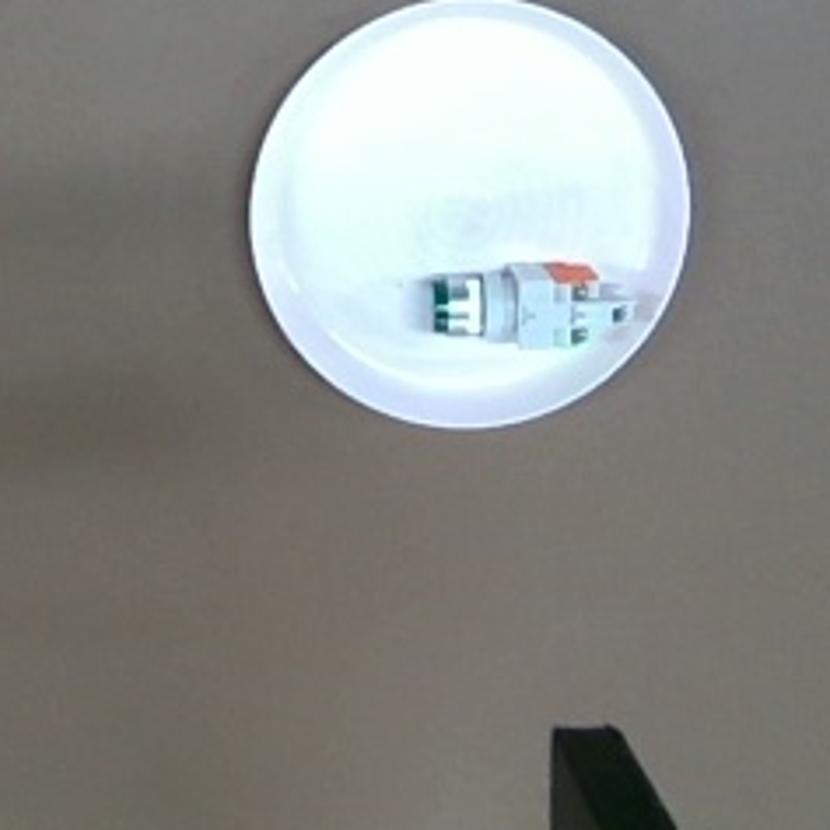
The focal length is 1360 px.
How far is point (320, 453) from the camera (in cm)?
61.5
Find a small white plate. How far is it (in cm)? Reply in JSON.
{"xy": [471, 134], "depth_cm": 58.1}
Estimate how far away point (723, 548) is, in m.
0.615
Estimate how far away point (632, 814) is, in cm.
12.6
